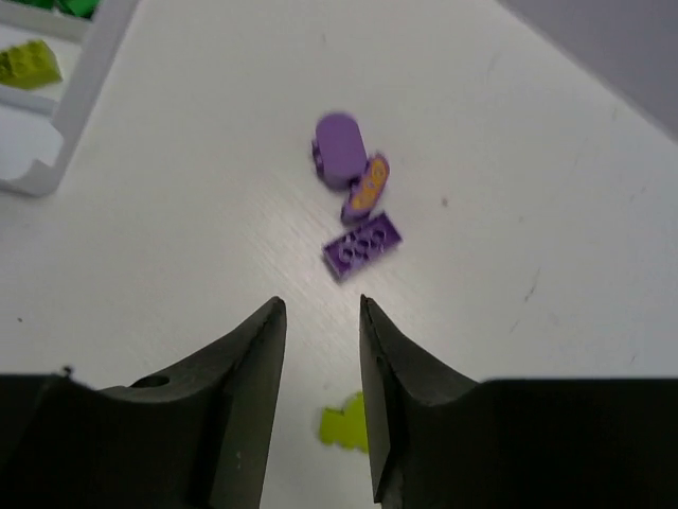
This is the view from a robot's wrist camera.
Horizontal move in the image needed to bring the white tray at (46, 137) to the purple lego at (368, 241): right.
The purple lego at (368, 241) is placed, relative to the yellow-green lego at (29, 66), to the right in this shot.
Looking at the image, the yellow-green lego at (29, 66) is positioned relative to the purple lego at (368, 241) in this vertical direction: up.
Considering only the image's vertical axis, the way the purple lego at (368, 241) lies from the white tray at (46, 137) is down.
